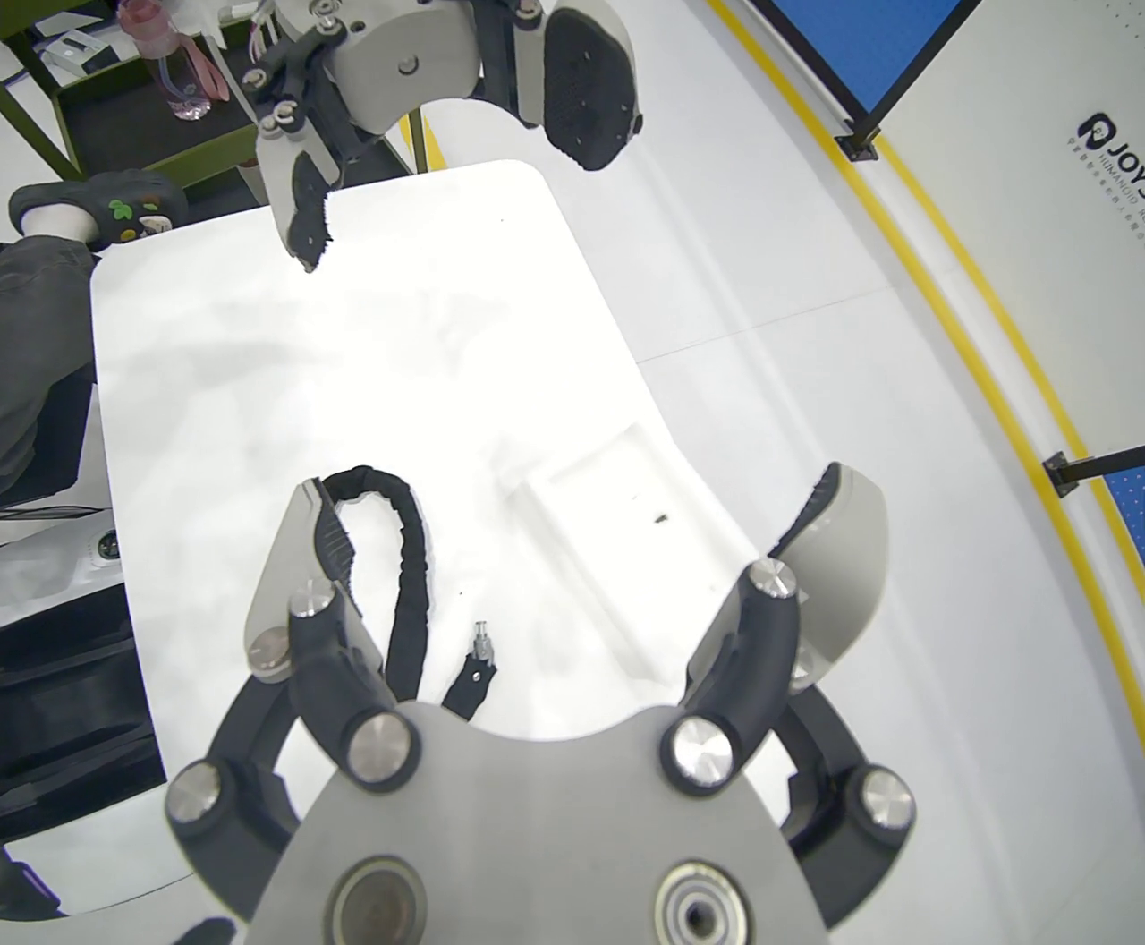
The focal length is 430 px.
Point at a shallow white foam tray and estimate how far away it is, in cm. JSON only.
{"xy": [654, 546], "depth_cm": 46.5}
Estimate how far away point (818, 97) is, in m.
1.72
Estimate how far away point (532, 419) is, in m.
0.51
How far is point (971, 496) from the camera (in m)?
1.31
